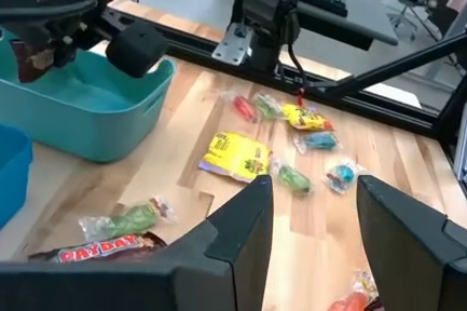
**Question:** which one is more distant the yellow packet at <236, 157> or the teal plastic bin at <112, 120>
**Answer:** yellow packet

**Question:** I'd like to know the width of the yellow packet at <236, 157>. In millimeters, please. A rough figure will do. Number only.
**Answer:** 76

